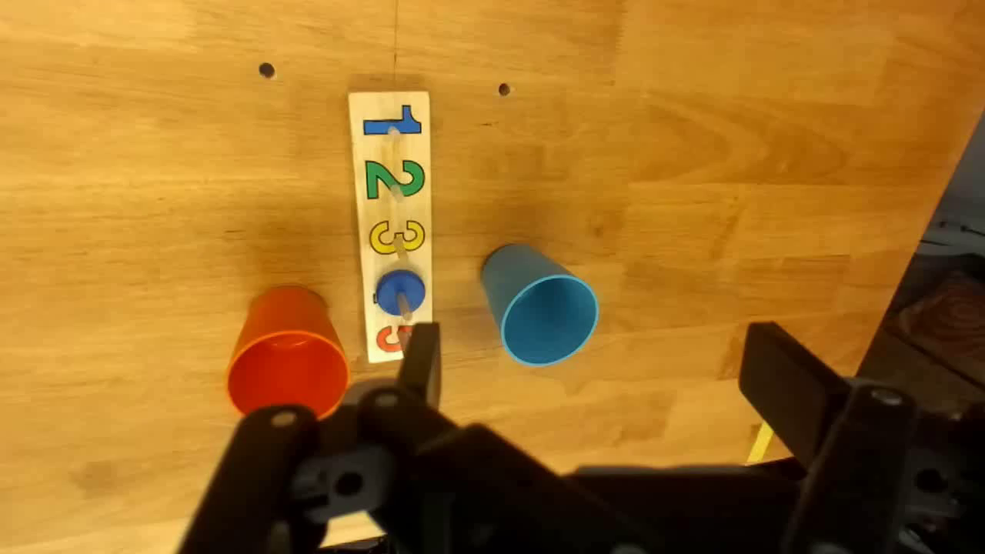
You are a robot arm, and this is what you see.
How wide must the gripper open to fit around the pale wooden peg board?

It measures about 55 mm.

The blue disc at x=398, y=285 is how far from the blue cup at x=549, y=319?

About 125 mm.

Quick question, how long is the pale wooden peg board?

215 mm.

